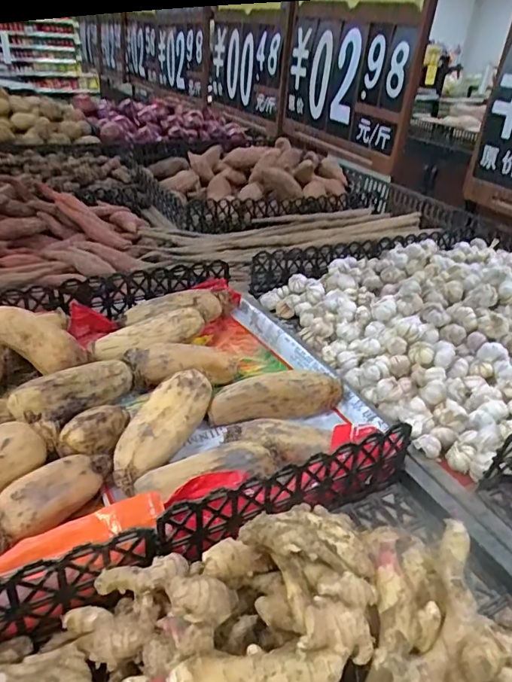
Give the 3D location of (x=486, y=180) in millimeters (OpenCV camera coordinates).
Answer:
(225, -157, 499)

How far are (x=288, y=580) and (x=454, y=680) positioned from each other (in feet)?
0.529

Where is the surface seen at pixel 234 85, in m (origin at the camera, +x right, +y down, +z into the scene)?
(-0.040, -0.477, 0.951)

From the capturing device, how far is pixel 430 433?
80.7 centimetres

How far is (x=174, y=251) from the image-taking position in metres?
1.438

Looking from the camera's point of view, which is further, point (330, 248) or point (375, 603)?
point (330, 248)

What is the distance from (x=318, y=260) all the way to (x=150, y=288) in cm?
46.4

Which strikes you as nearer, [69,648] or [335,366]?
[69,648]

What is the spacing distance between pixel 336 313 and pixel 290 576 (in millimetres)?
698

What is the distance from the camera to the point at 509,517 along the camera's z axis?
2.277 feet

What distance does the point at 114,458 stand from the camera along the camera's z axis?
700mm

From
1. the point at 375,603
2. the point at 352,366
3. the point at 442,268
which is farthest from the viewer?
the point at 442,268

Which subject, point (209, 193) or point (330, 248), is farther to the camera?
point (209, 193)

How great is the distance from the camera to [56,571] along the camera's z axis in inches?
19.39

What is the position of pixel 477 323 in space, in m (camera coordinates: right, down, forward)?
(0.430, -0.034, 0.987)

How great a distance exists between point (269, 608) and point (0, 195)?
1.427 meters

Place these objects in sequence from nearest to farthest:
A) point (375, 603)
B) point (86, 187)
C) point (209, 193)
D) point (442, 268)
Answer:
point (375, 603), point (442, 268), point (86, 187), point (209, 193)

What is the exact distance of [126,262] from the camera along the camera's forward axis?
1.366 meters

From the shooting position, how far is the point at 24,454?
0.683 metres

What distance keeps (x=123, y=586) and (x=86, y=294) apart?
2.360 feet

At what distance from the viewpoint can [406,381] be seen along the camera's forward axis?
3.117 feet

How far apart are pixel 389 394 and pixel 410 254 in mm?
574

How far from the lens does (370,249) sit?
4.759 feet
